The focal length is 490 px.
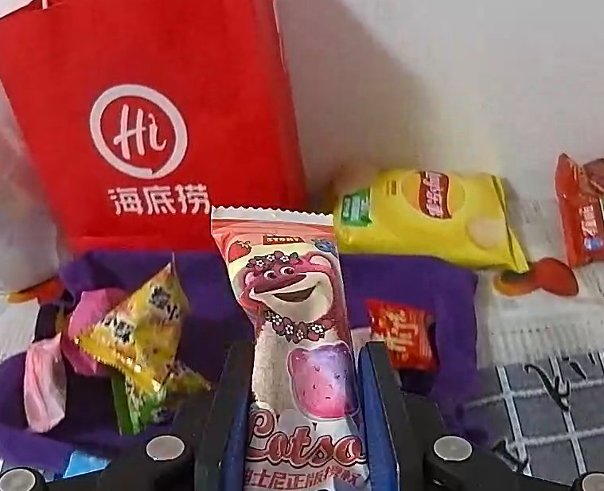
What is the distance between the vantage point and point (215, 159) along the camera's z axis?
1.202 feet

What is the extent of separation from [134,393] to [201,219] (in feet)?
0.52

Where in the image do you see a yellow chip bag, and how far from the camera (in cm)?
(427, 215), 41.8 cm

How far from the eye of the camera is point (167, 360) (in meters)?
0.31

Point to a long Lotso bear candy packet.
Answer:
(299,405)

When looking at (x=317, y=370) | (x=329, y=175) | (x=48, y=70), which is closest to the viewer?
(x=317, y=370)

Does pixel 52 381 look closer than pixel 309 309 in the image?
No

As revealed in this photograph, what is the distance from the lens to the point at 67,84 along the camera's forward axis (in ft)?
1.09

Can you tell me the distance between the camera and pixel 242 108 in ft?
1.10

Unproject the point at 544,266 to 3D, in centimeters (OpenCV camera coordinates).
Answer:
(22.3, 2.1, 41.2)

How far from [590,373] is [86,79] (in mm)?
434

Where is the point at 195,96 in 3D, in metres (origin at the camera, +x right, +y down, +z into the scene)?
(-0.076, -0.105, 0.332)

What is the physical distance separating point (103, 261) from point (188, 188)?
0.407 feet

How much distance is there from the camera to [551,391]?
0.30m

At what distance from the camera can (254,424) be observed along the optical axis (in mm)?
97

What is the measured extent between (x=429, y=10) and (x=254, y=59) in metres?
0.18

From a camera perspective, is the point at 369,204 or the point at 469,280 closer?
the point at 469,280

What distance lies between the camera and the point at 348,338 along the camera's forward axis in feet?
0.38

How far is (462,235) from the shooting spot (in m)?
0.41
